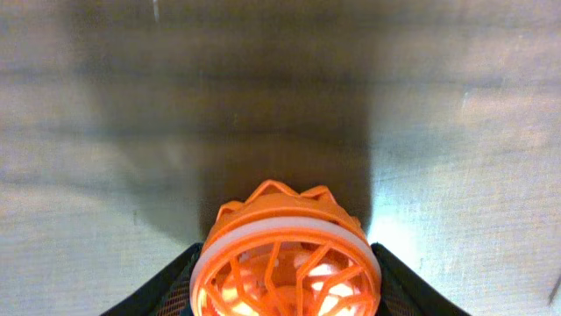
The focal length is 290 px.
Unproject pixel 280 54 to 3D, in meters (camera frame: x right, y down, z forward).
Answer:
(0.000, -0.025, 0.068)

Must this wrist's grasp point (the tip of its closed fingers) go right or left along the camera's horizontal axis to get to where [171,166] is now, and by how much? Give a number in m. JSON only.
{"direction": "left", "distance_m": 0.031}

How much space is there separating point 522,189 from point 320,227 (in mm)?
77

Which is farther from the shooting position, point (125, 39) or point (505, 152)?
point (505, 152)

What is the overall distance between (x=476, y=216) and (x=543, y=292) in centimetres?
6.7

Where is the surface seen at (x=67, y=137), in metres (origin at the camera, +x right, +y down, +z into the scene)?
(-0.058, -0.006, 0.076)

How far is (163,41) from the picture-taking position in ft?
0.21

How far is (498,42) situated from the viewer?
0.07m

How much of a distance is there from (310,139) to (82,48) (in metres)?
0.06

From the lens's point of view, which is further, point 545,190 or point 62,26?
point 545,190

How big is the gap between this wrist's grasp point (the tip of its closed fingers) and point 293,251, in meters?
0.03

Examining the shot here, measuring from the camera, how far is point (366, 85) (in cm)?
7.3

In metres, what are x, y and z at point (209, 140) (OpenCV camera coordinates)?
(-0.020, -0.005, 0.078)

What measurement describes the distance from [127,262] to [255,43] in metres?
0.09

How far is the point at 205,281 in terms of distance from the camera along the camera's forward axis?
0.07 m

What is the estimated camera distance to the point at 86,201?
8.6 centimetres

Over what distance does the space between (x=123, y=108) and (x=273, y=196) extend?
45 mm

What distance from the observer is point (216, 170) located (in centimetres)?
8.3

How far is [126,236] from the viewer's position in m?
0.10

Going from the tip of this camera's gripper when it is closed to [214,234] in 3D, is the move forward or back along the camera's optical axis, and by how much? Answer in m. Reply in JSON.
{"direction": "back", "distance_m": 0.024}

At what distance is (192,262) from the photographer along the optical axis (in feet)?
0.26

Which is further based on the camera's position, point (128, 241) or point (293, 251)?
point (128, 241)

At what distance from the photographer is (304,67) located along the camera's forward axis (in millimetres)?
70

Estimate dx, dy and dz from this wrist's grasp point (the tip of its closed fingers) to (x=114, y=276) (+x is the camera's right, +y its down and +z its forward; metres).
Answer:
(-0.061, 0.010, 0.009)
